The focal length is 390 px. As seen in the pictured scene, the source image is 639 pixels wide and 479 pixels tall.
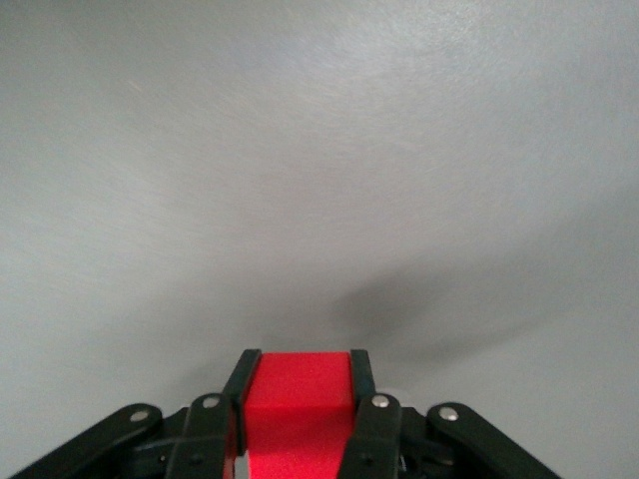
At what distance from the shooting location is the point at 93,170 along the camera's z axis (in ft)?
0.643

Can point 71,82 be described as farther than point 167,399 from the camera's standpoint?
No

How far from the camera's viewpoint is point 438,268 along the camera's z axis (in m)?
0.200

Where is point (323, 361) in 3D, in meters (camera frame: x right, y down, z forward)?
(0.001, 0.044, 0.142)

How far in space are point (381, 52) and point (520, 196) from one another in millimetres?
98

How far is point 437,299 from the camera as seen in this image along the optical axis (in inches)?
7.97

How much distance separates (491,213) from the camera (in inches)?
7.66

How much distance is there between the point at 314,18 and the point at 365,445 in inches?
7.06

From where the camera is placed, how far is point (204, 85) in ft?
0.616

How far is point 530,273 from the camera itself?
19.9 centimetres

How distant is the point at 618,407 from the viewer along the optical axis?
0.210 m

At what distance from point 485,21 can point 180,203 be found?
0.172m

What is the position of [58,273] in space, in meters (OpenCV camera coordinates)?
(-0.142, 0.018, 0.205)

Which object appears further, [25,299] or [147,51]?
[25,299]

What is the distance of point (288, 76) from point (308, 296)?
111 millimetres

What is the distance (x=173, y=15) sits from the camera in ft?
0.600

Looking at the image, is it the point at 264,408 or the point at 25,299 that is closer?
the point at 264,408
